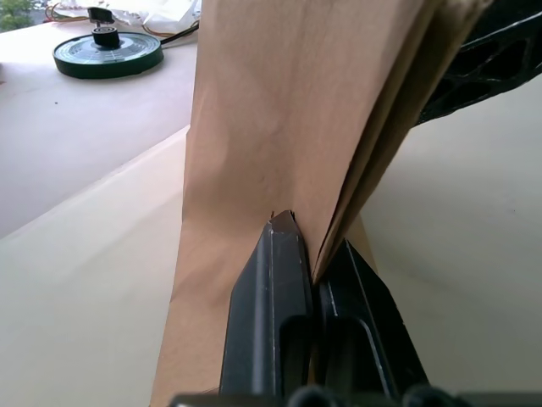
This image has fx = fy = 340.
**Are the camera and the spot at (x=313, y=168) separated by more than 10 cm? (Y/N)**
N.

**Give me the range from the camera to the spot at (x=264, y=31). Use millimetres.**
It's roughly 96 mm from the lens.

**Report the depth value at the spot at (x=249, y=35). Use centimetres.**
Looks like 10.5 cm.

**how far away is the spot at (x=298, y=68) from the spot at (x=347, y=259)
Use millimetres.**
Just about 48 mm.

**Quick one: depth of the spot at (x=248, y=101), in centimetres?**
About 11.5 cm.

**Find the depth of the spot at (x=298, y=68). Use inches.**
Its depth is about 3.3 in.

